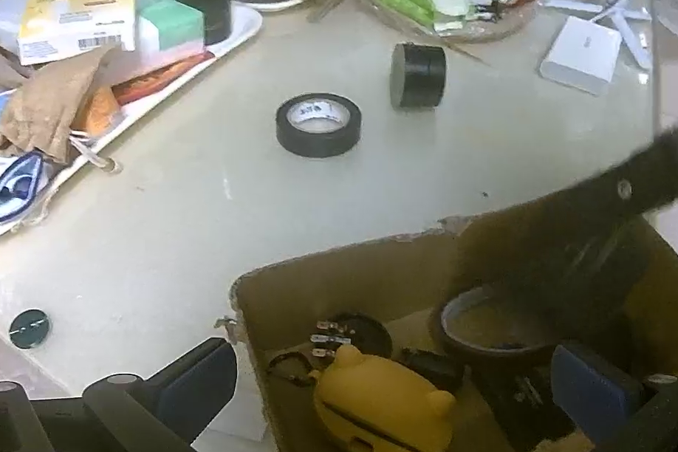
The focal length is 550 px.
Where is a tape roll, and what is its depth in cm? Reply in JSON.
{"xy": [315, 126], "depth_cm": 47.5}
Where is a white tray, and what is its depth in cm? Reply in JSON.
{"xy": [245, 19], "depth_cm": 59.6}
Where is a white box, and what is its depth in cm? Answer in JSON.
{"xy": [582, 60], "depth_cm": 57.6}
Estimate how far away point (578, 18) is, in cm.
66.8
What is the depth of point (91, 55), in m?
0.39
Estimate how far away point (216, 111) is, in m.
0.48
